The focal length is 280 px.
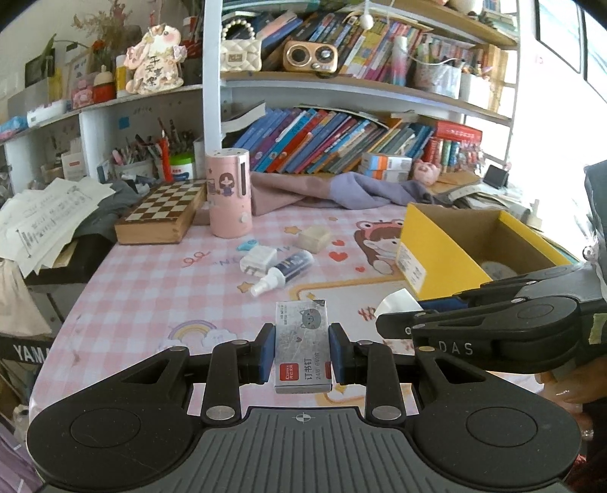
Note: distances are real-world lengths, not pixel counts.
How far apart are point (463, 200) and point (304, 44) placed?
23.64 inches

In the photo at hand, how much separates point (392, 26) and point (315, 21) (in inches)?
9.08

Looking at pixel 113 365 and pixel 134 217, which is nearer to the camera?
pixel 113 365

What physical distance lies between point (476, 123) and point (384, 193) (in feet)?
2.193

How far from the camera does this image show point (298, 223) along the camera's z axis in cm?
61.5

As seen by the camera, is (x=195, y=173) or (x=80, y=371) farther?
(x=195, y=173)

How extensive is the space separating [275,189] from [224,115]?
39.7 cm

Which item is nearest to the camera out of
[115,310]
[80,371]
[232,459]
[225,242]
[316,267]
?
[232,459]

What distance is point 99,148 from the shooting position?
68.6 centimetres

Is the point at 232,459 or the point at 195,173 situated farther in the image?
the point at 195,173

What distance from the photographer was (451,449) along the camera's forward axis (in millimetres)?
44

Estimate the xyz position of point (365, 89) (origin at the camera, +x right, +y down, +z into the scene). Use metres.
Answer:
(0.167, -0.478, 0.670)

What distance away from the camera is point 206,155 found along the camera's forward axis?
47.2cm

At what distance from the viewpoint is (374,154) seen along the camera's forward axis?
0.744m

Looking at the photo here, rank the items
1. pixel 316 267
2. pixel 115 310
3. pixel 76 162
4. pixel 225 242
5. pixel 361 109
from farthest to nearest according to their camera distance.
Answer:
1. pixel 361 109
2. pixel 76 162
3. pixel 225 242
4. pixel 316 267
5. pixel 115 310

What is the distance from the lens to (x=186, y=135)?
80.2 cm

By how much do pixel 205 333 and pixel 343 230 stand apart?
0.372 metres

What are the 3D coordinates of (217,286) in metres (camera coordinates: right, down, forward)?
(-0.135, 0.038, 0.421)

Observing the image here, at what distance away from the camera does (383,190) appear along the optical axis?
74.2 centimetres

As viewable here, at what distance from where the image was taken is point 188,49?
20.82 inches

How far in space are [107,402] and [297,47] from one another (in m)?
0.751

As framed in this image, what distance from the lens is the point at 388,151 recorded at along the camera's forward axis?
2.611 feet

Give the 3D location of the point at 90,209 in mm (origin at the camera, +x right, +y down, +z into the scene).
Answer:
(-475, -116, 487)
